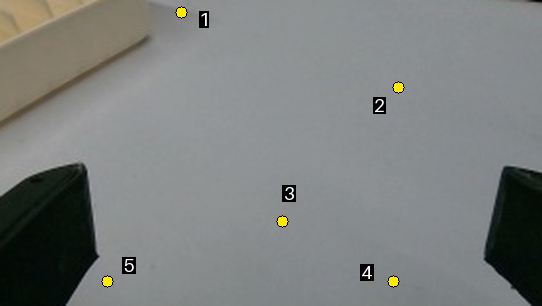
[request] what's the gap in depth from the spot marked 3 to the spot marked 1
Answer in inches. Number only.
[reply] 7.3
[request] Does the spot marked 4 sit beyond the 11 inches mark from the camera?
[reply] no
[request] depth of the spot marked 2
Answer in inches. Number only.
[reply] 11.2
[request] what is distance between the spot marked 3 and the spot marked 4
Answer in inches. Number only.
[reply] 2.2
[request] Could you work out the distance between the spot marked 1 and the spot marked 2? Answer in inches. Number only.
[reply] 8.6
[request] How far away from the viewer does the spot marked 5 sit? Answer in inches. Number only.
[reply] 7.3
